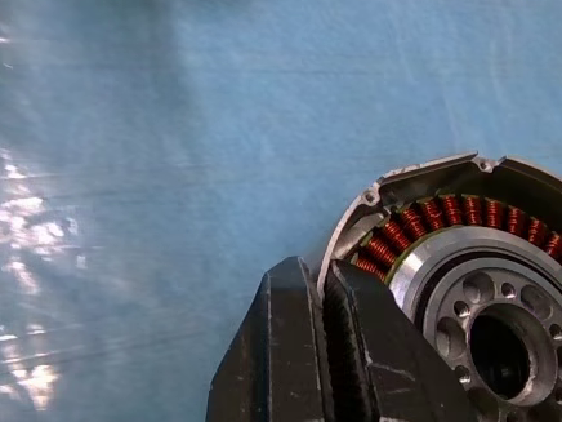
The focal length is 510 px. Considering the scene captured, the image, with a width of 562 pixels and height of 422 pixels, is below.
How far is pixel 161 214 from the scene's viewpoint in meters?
0.125

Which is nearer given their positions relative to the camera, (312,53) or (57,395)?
(57,395)

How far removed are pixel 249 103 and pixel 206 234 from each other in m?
0.045

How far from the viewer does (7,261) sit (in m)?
0.106

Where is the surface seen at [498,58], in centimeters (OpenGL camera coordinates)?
(9.1, 6.4, -21.9)

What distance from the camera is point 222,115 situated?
0.474ft

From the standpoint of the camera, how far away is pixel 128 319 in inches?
4.38

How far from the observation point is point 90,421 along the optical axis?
100 millimetres

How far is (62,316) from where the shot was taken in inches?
4.19

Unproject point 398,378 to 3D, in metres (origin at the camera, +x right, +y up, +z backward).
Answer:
(0.015, -0.022, -0.065)

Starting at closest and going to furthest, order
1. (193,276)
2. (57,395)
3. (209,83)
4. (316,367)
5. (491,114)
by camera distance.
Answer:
(316,367) < (57,395) < (193,276) < (209,83) < (491,114)

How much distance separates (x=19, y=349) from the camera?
101 millimetres

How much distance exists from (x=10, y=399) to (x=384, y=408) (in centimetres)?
7.6

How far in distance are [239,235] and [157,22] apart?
6.9 centimetres

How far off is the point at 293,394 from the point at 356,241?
56 millimetres

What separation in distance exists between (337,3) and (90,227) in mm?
125

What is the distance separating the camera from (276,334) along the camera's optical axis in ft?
0.233

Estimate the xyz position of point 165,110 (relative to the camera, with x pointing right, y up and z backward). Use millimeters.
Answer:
(-31, 27, -138)

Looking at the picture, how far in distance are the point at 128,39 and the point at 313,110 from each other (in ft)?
0.192

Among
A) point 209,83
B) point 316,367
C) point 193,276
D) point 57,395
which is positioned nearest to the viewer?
point 316,367

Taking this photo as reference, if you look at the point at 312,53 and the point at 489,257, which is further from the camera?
the point at 312,53

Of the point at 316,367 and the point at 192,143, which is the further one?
the point at 192,143

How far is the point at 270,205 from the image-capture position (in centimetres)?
13.8
